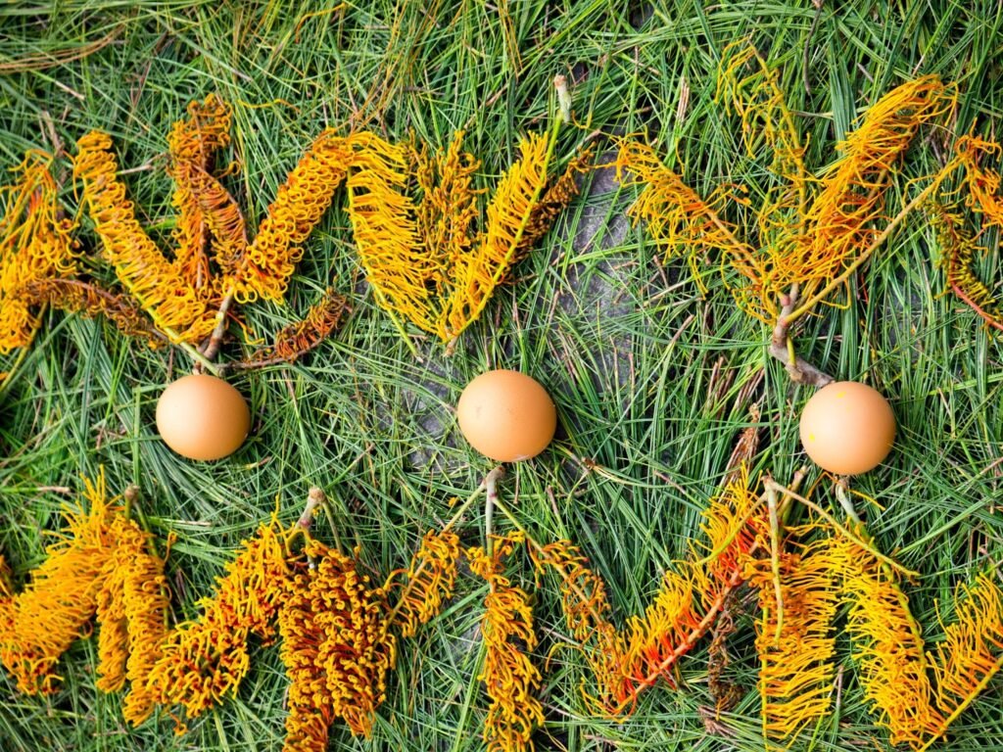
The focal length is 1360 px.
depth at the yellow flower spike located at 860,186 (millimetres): 677
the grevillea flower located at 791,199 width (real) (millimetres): 160
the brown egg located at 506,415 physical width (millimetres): 45
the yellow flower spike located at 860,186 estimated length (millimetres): 137
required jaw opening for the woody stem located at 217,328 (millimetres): 7
